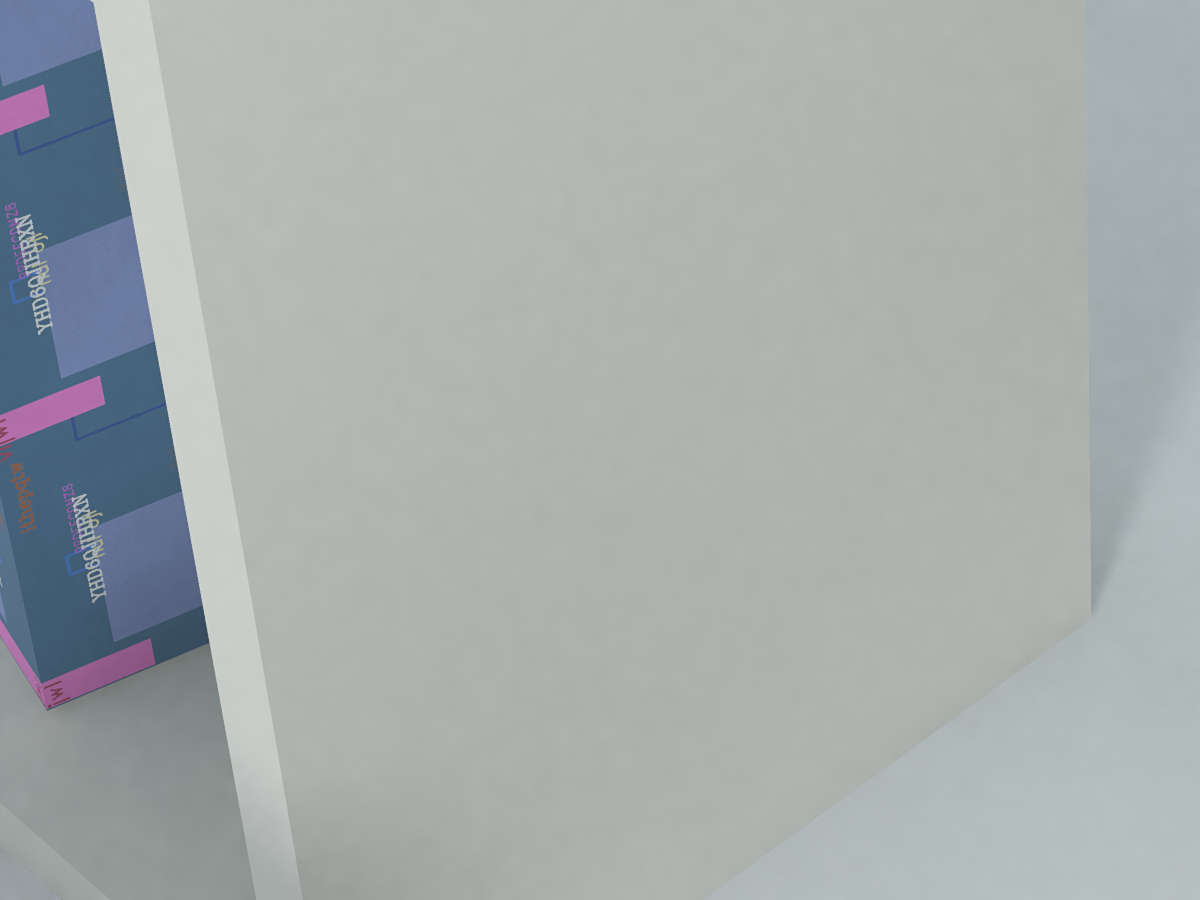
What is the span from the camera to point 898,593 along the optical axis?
1.002 m

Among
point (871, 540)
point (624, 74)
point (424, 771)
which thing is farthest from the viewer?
point (871, 540)

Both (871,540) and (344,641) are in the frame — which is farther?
(871,540)

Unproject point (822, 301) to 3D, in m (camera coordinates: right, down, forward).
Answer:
(0.041, -0.027, 0.935)

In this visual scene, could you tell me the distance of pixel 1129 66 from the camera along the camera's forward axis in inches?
46.68

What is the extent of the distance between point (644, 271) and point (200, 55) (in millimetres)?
129

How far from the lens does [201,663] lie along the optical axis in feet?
3.426

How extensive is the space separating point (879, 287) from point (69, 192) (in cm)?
15.3

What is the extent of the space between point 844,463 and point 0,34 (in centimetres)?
17.9

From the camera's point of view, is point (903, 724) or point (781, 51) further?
point (903, 724)

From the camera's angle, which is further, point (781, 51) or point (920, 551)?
point (920, 551)

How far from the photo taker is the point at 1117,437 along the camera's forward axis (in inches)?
43.14

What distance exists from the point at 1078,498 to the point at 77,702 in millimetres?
208

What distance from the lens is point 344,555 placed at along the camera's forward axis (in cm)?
87.6

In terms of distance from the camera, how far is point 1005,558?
3.354ft

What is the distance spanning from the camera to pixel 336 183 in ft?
2.709

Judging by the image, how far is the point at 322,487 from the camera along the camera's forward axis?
86.2cm

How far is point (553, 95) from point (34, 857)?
244 millimetres

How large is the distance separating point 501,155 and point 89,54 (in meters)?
0.119

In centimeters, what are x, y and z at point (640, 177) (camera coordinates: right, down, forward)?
(0.7, -4.7, 87.9)

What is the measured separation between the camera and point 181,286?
2.690 feet

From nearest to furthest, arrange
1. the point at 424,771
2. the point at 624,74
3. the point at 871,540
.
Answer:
the point at 624,74
the point at 424,771
the point at 871,540

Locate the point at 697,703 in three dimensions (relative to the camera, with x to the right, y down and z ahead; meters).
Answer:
(0.019, 0.049, 0.973)
